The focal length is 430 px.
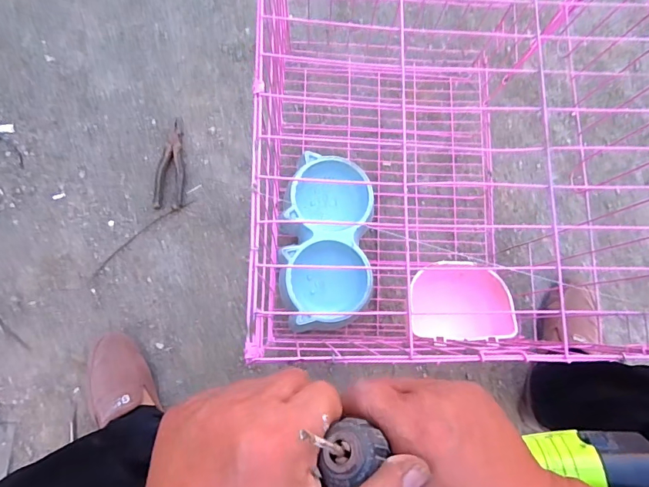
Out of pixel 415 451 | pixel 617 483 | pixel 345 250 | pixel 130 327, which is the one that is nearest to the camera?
pixel 415 451

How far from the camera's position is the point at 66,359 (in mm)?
711

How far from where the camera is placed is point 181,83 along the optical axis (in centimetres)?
77.3

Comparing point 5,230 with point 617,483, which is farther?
point 5,230

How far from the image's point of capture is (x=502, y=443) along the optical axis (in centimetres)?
22.5

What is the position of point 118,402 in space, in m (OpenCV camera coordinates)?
(-0.307, 0.237, 0.639)

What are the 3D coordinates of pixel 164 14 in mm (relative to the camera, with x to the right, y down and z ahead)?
(-294, -421, 788)

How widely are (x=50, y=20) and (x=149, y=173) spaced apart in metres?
0.337

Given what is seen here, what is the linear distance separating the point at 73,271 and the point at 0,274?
120 millimetres

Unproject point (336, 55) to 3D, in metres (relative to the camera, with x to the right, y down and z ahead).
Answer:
(0.022, -0.338, 0.773)

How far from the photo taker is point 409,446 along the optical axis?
0.697 ft

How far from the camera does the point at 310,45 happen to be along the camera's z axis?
766mm

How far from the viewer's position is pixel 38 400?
2.298 feet

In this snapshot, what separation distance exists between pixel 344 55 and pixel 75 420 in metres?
0.768

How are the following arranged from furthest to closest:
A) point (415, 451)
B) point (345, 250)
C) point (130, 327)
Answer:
point (130, 327) > point (345, 250) > point (415, 451)

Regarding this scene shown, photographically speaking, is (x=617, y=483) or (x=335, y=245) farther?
(x=335, y=245)

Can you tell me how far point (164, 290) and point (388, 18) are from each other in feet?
2.103

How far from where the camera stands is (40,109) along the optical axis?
2.453ft

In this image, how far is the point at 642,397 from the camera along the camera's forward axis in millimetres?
406

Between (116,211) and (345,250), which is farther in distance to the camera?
(116,211)

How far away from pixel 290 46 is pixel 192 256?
0.407m

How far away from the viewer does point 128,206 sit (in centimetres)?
73.7

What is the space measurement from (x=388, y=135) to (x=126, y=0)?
1.766ft
